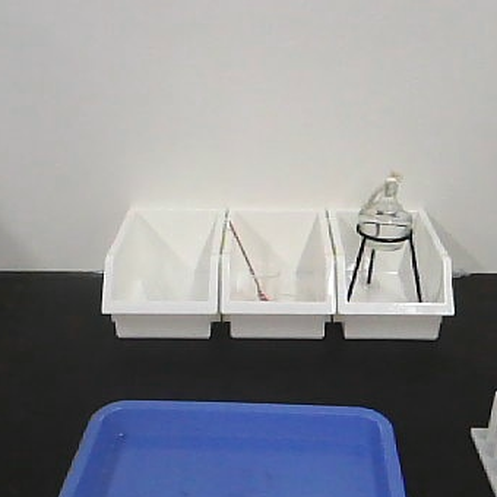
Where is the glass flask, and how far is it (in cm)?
(386, 219), 101.8 cm
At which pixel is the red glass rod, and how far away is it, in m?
(250, 265), 1.144 m
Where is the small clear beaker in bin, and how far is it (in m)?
(253, 284), 1.114 m
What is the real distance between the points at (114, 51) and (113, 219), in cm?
25.9
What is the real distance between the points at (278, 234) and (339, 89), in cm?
24.3
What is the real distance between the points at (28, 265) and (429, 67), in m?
0.70
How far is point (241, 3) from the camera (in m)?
1.01
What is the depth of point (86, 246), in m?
1.17
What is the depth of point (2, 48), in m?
1.05
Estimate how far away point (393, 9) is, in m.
1.02
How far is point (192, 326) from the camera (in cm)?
98.6
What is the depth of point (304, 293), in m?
1.10
